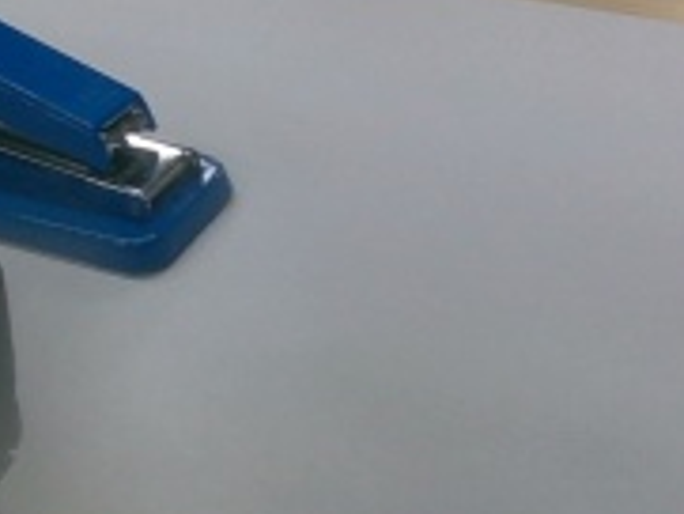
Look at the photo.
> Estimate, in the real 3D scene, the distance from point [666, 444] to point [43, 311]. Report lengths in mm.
155 millimetres
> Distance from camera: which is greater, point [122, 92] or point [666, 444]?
point [122, 92]
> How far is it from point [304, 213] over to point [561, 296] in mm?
79 millimetres
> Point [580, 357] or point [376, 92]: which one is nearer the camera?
point [580, 357]
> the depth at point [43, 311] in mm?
215 millimetres
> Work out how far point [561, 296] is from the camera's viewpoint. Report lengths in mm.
216 millimetres
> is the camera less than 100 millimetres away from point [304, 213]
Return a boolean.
false
